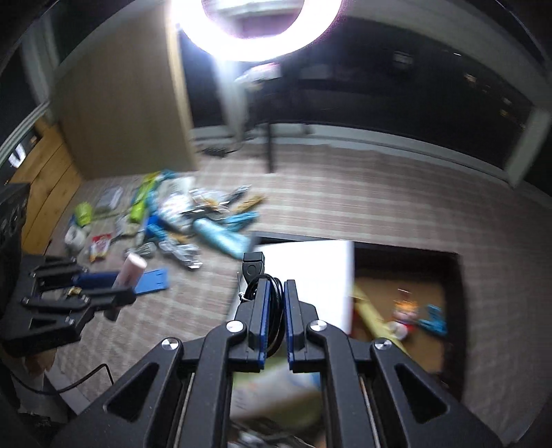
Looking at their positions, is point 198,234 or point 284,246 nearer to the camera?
point 284,246

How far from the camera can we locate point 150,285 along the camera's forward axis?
0.300 meters

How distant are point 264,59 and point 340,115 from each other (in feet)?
0.802

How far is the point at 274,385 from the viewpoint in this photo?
171 mm

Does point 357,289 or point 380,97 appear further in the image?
point 380,97

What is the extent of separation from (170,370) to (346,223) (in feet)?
1.082

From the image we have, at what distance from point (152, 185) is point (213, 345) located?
45.9 centimetres

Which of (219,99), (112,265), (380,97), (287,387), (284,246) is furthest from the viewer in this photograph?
(219,99)

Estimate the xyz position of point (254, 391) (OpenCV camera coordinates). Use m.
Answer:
(-0.023, 0.171, 0.177)

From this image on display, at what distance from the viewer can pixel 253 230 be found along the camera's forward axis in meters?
0.348

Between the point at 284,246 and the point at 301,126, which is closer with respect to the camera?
the point at 284,246

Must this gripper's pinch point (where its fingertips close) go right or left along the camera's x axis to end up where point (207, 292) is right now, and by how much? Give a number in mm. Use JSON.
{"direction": "left", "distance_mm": 104}

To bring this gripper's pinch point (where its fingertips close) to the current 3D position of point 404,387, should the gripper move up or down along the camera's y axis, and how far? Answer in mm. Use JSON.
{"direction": "down", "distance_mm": 17}

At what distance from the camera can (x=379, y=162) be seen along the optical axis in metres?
0.418

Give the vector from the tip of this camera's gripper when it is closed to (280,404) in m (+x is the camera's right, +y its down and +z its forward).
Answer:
(0.003, 0.135, 0.028)

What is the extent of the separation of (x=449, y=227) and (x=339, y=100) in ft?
1.194

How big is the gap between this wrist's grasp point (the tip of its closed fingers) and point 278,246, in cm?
14.8

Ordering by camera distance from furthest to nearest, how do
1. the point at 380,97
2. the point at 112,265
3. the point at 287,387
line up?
the point at 380,97
the point at 112,265
the point at 287,387

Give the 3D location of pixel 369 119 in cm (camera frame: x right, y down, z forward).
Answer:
(22.5, -26.9, 42.9)

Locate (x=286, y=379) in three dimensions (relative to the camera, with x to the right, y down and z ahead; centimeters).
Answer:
(0.9, 14.5, 16.9)

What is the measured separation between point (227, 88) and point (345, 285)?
0.439 m

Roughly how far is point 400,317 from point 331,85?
0.467 m

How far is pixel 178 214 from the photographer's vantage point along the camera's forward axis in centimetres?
34.3

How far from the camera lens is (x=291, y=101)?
431 millimetres

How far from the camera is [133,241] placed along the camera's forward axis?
1.179 feet

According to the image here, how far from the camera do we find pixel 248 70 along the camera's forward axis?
29.9cm

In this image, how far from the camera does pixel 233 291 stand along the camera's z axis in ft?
0.960
